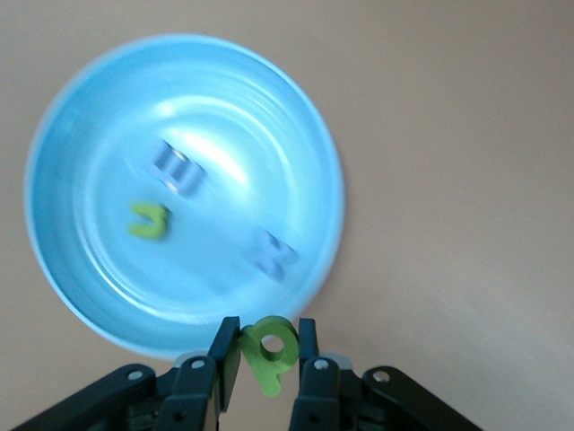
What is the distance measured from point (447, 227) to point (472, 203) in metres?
0.022

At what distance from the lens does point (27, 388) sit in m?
0.245

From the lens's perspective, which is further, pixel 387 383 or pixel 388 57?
pixel 388 57

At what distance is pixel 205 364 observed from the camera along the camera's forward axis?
11.8 cm

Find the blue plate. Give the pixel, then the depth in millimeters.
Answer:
(108, 295), 228 millimeters

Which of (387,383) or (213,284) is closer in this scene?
(387,383)

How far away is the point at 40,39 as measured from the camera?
241mm

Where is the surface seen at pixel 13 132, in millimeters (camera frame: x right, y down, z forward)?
(-195, -61, 243)

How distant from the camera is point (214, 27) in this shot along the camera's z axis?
0.235 metres

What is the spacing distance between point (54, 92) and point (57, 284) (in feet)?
0.436

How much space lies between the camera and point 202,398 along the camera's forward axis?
9.3 centimetres

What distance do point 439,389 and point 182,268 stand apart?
19.0 centimetres

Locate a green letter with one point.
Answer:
[268,345]

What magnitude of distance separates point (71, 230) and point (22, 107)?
0.319 ft

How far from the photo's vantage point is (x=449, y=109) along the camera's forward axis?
227mm

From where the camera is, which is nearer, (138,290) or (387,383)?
(387,383)

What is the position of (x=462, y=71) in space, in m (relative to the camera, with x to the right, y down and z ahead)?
(0.113, -0.097, 0.227)

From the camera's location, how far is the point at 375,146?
23.0cm

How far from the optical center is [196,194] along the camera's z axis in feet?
0.757
